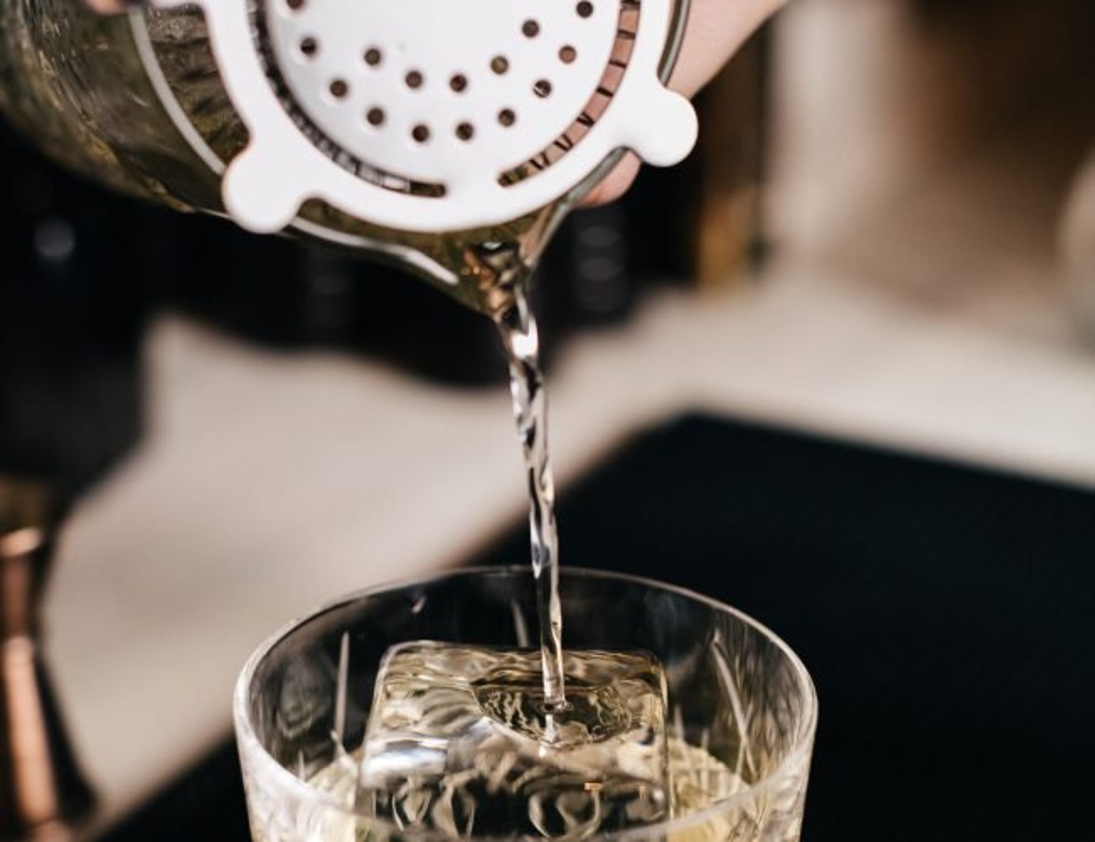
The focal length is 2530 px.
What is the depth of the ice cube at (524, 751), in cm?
31.5
